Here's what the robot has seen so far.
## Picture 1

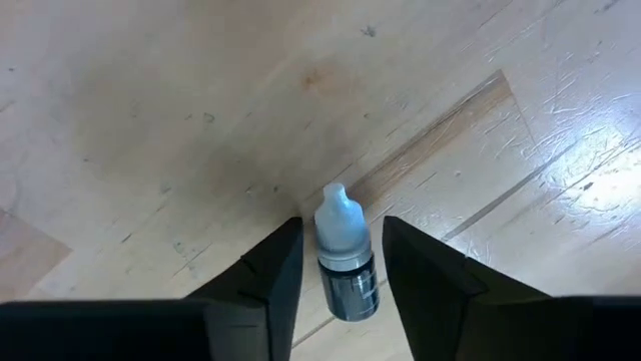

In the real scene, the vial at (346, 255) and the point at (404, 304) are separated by 22 millimetres, point to point.
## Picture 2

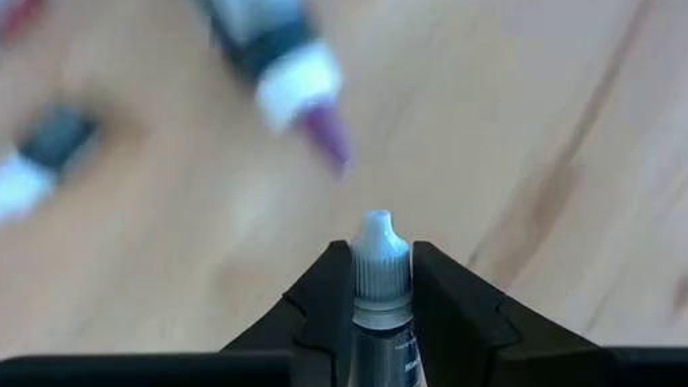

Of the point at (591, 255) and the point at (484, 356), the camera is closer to the point at (484, 356).
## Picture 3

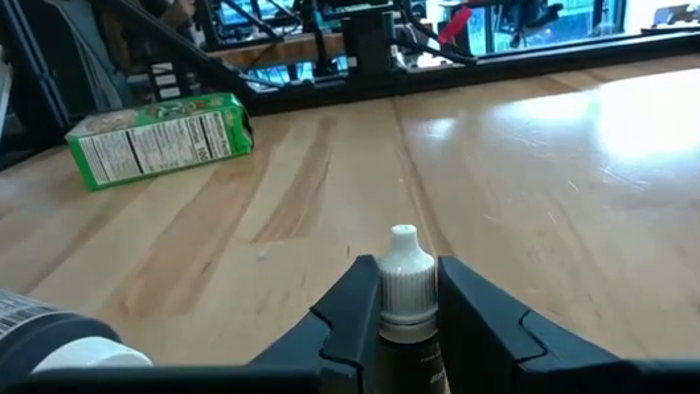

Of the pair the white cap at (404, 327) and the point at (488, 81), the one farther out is the point at (488, 81).
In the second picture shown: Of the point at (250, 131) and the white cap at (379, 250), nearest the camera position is the white cap at (379, 250).
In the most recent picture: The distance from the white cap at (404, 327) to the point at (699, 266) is 117 millimetres.
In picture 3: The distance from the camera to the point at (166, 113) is 343 millimetres.
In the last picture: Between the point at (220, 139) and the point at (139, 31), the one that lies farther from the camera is the point at (139, 31).
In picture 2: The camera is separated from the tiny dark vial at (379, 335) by 100 millimetres.
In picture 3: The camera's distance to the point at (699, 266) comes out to 139 millimetres.
